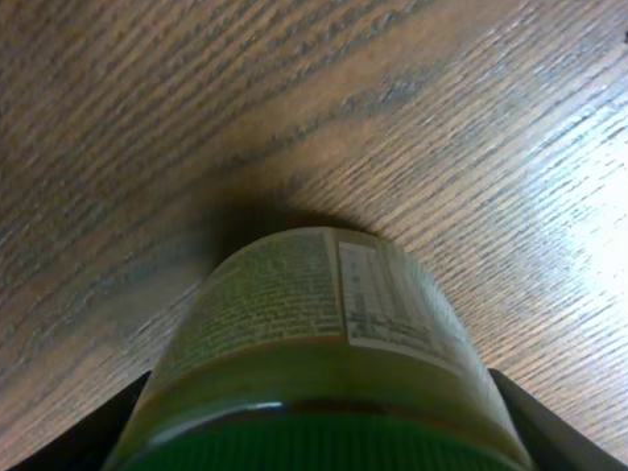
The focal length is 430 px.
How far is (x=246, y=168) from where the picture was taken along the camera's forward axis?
9.9 centimetres

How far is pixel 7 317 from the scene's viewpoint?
0.12 m

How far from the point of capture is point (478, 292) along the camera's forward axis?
10.8 cm

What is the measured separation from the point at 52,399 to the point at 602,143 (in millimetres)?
161

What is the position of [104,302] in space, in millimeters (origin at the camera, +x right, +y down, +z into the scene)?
(-55, 18, 114)

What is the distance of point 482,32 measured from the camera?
3.42 inches

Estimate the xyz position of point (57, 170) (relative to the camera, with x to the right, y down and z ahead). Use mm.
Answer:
(-60, -15, 102)

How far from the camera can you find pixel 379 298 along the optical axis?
0.08 meters

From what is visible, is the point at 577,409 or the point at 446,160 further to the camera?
the point at 577,409

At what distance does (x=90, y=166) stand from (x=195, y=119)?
0.093 ft

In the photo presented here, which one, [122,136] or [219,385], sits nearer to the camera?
[219,385]

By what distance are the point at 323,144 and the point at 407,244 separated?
0.104 ft

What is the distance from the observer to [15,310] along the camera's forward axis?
0.12 m

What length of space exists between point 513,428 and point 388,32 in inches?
3.04

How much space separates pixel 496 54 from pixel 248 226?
0.219 feet

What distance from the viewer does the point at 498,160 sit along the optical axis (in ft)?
0.32

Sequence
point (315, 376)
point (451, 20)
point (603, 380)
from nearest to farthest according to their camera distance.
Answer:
1. point (315, 376)
2. point (451, 20)
3. point (603, 380)

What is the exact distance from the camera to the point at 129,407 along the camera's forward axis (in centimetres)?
7.2

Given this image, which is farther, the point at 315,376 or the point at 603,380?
the point at 603,380

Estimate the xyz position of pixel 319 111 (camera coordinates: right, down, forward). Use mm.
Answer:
(1, -27, 94)

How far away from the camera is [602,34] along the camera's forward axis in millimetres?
86

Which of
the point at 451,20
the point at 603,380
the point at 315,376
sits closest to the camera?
the point at 315,376

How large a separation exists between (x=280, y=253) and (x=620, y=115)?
80 millimetres
